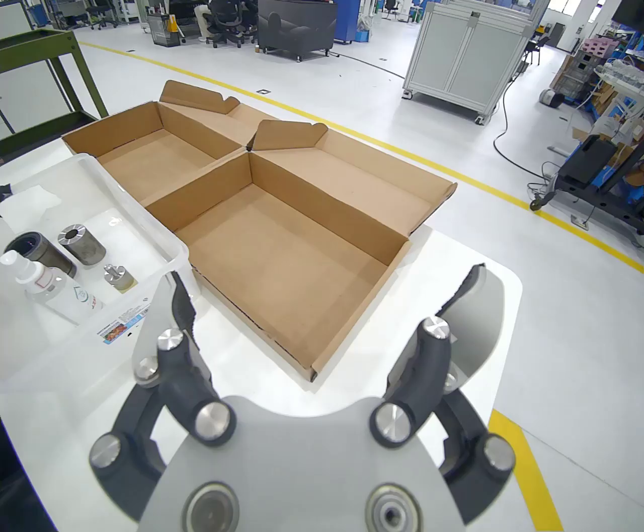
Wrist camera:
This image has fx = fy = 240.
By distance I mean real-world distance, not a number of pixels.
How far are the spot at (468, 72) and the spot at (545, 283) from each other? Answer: 2.30 metres
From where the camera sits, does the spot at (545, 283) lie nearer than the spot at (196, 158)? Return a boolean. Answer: false
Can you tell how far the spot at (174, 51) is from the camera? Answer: 3.43 metres
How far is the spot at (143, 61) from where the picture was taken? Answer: 2.97 metres
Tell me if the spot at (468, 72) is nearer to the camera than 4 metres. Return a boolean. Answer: true
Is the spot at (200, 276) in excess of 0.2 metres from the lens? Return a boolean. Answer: true
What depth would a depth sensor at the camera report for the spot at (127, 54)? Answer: 3.14 metres
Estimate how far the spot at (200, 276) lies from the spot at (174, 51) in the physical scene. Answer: 4.88 metres
